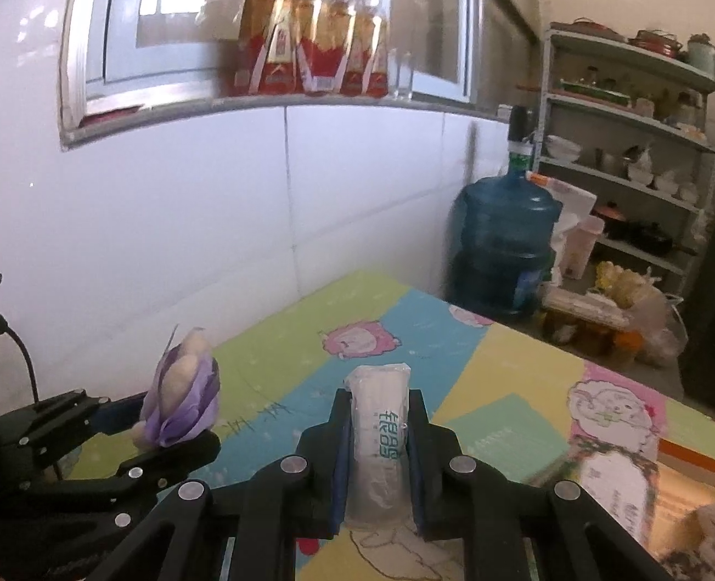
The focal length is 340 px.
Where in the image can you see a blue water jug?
(504, 243)

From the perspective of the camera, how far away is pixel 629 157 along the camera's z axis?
128.0 centimetres

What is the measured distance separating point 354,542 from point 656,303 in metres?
1.04

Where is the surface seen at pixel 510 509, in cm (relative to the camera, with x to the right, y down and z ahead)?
(3.3, 4.7, 5.7)

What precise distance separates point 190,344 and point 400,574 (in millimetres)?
190

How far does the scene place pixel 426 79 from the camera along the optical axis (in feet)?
2.41

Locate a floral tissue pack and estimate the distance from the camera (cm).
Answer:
[617,485], 14.2 cm

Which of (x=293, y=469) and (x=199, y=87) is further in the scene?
(x=199, y=87)

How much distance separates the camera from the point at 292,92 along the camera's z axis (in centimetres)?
36.1

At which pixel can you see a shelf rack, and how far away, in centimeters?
[625, 156], 132.7 centimeters

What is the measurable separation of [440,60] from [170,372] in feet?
3.36

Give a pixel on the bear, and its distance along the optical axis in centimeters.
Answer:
(183,397), 12.3 centimeters

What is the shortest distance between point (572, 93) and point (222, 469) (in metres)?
1.93

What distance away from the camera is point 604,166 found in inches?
53.32

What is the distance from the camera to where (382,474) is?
0.09 m

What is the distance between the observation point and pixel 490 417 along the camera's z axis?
0.20 meters

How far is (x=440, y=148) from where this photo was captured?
2.326 ft

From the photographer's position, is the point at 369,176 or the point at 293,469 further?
the point at 369,176

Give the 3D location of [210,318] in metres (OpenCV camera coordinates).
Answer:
(-0.174, 0.031, 0.376)

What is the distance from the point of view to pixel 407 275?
75.7 centimetres

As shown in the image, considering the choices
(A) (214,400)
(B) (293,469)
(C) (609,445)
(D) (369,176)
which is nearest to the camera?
(B) (293,469)
